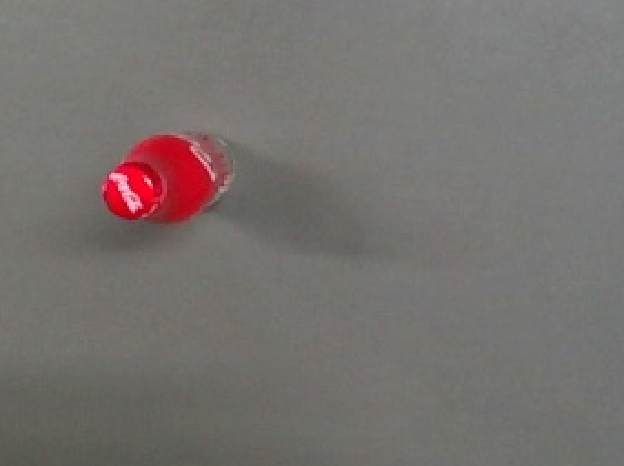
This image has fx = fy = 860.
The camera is 60.3 cm above the table.
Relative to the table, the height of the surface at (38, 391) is 0.0 cm.
